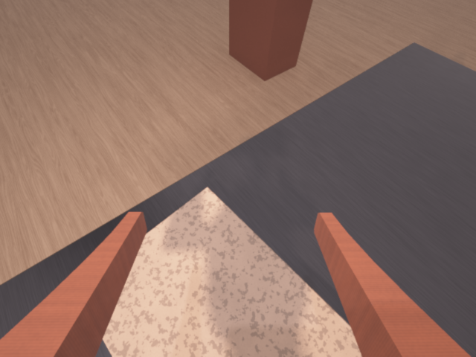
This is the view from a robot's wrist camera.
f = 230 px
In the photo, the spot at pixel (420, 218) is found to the right of the gripper.
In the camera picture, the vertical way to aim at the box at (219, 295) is down.
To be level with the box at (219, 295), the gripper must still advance 2.8 cm.
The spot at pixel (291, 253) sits 24.1 cm from the camera.
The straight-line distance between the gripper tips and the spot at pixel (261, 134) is 24.6 cm.
